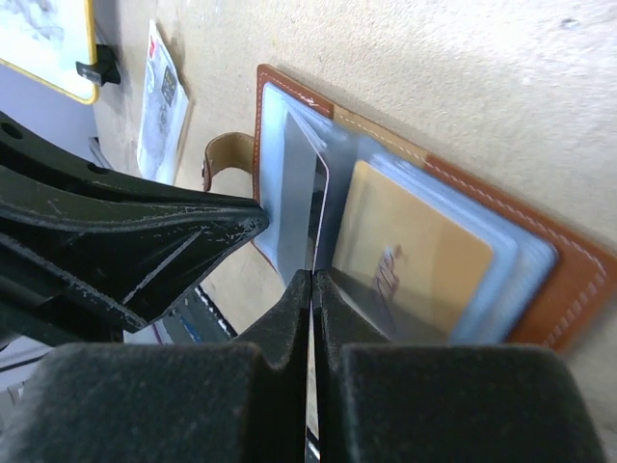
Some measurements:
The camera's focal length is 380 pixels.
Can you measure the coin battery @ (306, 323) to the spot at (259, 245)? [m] I don't see a coin battery.
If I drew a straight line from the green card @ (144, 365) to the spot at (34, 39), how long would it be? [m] No green card in view, so I can't say.
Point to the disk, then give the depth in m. I can't see the disk here.
Could you estimate how far the gold card @ (410, 256) is from the camera? [m] Around 0.122m.
